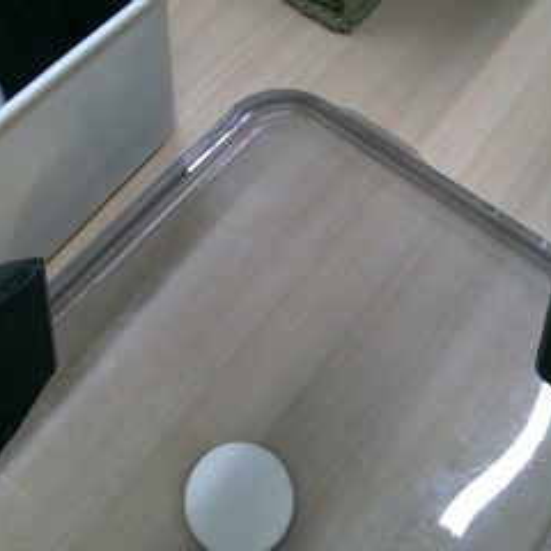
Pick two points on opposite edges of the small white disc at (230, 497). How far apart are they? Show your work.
True size ≈ 3.4 cm
Edges: (187, 497), (292, 497)
Size in the image = 292 − 187 = 105 px
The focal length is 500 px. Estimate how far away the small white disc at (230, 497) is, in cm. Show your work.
Depth = focal length × true size / size in the image = 500 × 3.4 / 105 = 16.2 cm
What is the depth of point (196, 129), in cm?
22.1
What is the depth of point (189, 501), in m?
0.16
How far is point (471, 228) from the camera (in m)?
0.21
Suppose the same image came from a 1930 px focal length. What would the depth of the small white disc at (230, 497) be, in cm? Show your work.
Depth = focal length × true size / size in the image = 1930 × 3.4 / 105 = 62.5 cm
